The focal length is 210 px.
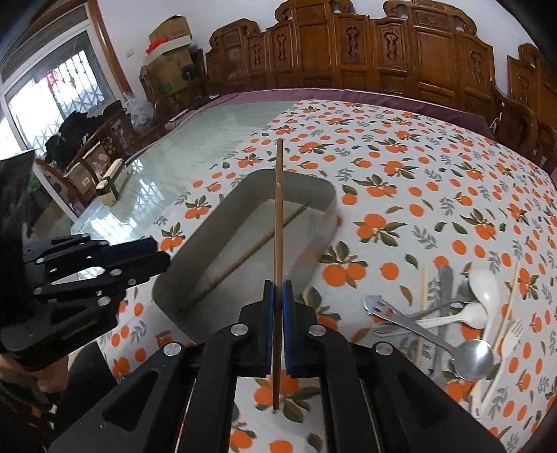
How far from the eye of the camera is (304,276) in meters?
0.204

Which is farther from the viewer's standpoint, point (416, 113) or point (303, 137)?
point (416, 113)

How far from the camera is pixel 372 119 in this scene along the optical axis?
426mm

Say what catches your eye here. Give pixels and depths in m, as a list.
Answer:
- grey metal tray (195, 251): 0.234 m

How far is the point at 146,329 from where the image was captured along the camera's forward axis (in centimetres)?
22.0

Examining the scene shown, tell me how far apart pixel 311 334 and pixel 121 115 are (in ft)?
4.830

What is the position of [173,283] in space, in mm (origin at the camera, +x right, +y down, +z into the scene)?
(-116, 54, 216)

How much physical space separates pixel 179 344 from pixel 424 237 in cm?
26.3

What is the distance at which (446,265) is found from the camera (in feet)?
0.600

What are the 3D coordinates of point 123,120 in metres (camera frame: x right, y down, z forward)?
(-0.968, -0.722, 0.945)

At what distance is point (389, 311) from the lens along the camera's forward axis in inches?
6.95

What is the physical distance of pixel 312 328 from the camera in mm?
81

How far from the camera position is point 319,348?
0.238 feet

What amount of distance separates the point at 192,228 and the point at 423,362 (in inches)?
13.54

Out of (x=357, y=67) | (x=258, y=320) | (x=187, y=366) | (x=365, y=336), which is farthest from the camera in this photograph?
(x=357, y=67)

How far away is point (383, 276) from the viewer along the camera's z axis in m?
0.201

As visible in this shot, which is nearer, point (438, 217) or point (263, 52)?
point (438, 217)

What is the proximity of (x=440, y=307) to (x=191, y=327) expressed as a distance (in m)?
0.267
